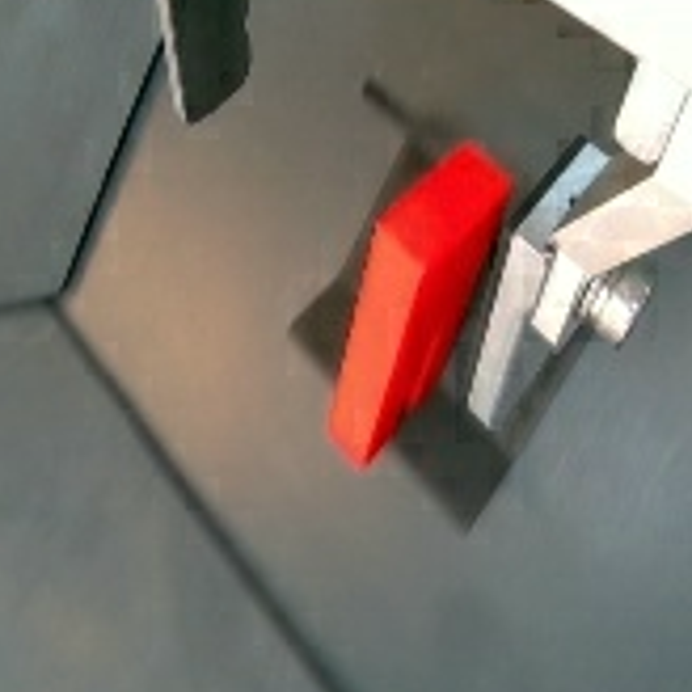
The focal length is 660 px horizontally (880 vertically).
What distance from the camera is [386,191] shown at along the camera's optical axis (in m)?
0.357

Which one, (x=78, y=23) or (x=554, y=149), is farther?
(x=78, y=23)

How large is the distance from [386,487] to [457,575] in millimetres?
52

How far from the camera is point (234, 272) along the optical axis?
0.406 m

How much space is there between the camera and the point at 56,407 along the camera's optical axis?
0.435m

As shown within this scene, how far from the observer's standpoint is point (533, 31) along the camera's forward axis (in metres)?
0.331

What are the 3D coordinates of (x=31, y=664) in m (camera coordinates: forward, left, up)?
(0.367, 0.181, -0.137)

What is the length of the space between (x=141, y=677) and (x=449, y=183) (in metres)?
0.270

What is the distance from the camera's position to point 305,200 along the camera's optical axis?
15.13 inches

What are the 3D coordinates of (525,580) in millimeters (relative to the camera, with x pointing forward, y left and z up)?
(341, -91, -90)

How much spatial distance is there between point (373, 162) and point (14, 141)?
23.9 centimetres

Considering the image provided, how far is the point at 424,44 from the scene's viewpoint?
0.353 m

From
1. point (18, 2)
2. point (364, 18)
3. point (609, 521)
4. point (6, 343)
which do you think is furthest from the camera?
point (6, 343)

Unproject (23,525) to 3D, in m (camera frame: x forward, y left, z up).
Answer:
(0.399, 0.202, -0.084)

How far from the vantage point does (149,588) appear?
1.284 ft

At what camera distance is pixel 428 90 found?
0.353 m

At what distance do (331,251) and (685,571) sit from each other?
215mm

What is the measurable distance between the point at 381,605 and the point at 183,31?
0.933 feet

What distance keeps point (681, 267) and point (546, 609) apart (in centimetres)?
14.0

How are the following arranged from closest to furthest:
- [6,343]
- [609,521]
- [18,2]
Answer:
[609,521], [18,2], [6,343]

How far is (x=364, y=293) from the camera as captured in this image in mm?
261

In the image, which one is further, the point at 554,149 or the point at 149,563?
the point at 149,563

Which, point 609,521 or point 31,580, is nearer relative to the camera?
point 609,521
